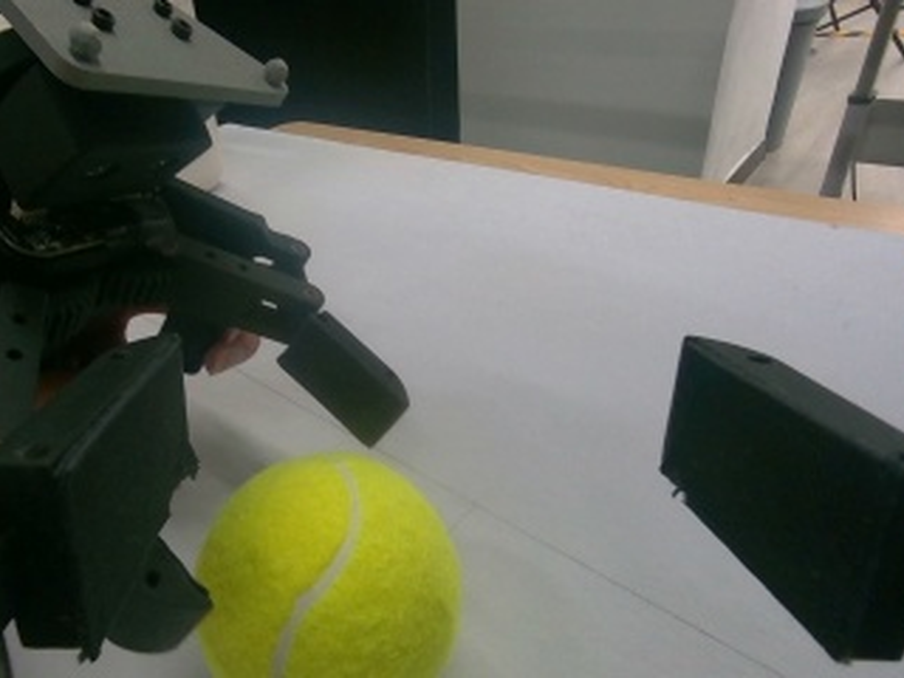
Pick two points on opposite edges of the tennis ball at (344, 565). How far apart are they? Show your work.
True span ~ 6.2 cm
Edges: (199, 565), (459, 565)
Apparent span = 459 - 199 = 260 px
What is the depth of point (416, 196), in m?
0.47
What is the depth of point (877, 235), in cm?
34.5
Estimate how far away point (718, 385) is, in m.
0.08
